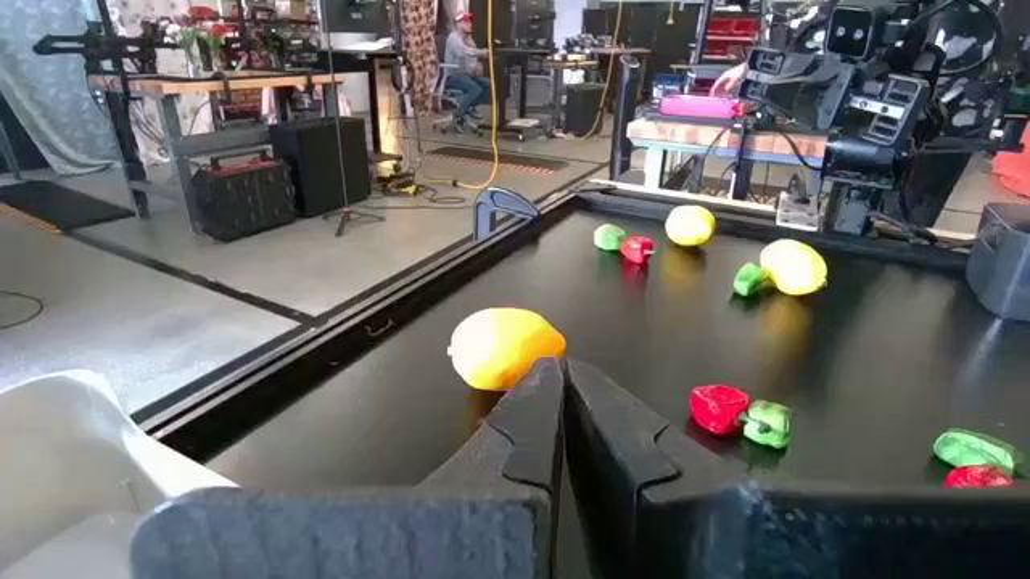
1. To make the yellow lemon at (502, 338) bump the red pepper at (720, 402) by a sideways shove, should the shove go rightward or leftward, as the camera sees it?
rightward
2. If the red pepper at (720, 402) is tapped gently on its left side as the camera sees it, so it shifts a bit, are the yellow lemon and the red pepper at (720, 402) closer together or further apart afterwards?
further apart
